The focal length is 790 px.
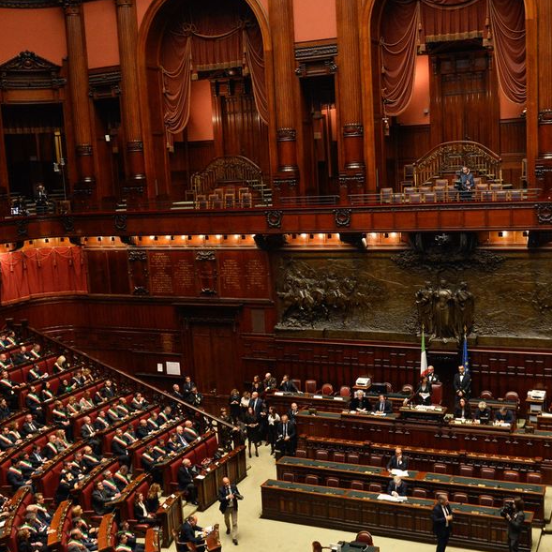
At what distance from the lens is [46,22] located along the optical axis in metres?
21.2

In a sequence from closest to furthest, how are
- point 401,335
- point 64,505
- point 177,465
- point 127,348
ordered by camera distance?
point 64,505, point 177,465, point 401,335, point 127,348

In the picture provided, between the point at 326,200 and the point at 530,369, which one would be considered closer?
the point at 530,369

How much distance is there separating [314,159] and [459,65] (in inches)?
167

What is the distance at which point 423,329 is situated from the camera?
1694 cm

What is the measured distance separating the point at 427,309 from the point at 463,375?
5.58ft

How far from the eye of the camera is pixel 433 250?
16.8m

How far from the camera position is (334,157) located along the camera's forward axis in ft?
69.1

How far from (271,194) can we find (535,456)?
8950mm

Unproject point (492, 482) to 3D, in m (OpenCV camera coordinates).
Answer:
(3.65, 3.47, 13.15)

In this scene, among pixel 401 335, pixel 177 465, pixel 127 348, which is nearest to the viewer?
pixel 177 465

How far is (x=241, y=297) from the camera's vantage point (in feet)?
62.5

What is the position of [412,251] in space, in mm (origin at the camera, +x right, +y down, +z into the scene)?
(2957, -526, 17013)

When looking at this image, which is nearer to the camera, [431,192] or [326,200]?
[431,192]

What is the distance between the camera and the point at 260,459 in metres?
16.6

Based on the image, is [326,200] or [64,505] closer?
[64,505]

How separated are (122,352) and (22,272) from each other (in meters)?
3.29

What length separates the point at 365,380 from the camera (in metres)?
17.4

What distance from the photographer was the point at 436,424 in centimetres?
1514

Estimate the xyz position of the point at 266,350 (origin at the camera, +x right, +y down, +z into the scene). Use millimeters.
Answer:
(-223, 1800, 18952)

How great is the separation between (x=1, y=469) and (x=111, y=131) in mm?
11538

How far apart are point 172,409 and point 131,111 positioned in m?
7.93

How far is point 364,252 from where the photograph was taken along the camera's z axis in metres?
17.6
